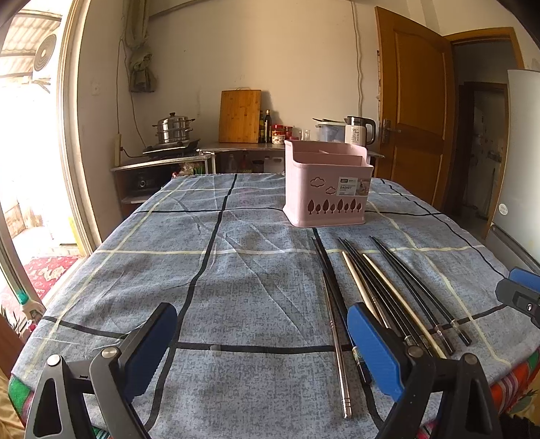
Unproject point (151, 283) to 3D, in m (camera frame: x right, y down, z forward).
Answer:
(-0.145, 0.075, 0.239)

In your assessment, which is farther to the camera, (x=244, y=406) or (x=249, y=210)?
(x=249, y=210)

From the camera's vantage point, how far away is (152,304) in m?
0.206

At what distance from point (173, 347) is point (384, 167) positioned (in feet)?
5.582

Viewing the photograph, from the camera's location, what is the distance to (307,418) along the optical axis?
0.109m

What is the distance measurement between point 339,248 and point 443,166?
1.870m

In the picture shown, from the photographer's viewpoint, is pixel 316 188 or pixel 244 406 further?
pixel 316 188

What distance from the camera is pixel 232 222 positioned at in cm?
39.4

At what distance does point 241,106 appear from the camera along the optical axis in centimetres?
158.1

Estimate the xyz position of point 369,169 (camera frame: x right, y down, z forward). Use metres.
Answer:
(0.178, -0.091, 0.368)

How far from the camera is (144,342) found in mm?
66

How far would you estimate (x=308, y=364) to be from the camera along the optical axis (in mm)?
154

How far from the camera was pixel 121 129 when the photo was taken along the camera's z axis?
1.296 m

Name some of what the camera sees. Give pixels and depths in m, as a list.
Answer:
- counter [229,148]: 1.353 m
- table [229,278]: 0.255 m

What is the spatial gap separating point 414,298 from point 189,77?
6.500ft

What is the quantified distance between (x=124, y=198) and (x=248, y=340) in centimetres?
165.5

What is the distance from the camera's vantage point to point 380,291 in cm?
23.2

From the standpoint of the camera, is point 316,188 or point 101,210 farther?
point 101,210
